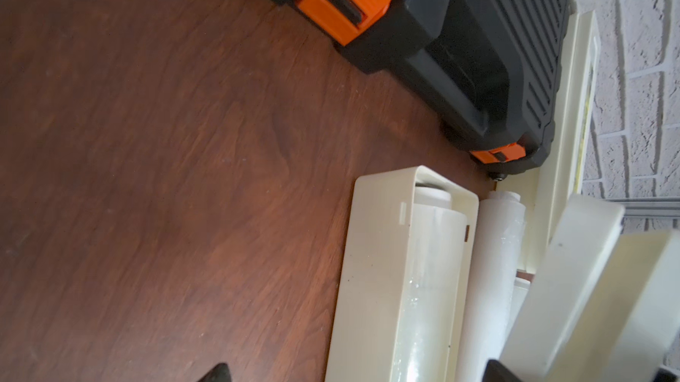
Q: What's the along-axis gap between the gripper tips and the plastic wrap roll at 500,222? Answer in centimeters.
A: 21 centimeters
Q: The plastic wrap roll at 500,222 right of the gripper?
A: yes
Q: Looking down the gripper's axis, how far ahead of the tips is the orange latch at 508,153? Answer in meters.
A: 0.21 meters
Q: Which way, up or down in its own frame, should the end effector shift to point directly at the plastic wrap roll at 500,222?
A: down
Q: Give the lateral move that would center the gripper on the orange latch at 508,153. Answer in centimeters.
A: 16 centimeters to the right
